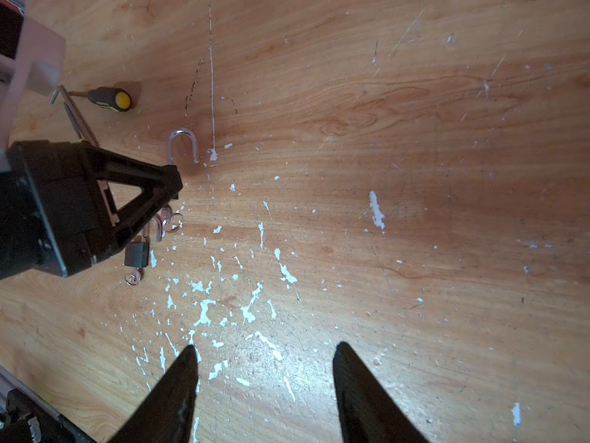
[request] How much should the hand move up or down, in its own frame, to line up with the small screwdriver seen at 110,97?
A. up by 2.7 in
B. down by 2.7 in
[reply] A
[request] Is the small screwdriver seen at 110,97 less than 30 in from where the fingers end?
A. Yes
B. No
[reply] A
